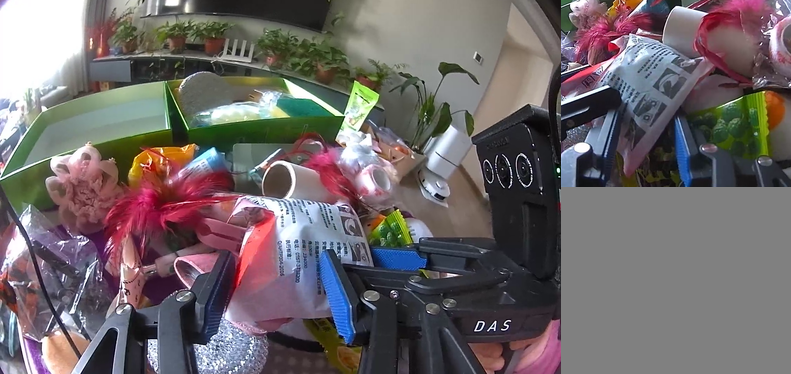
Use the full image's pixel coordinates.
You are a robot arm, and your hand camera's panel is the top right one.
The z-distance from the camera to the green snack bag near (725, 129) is 102 mm.
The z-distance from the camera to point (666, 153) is 119 mm.
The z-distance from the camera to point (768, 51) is 115 mm.
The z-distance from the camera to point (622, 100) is 120 mm.
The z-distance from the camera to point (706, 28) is 131 mm.
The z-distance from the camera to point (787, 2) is 113 mm.
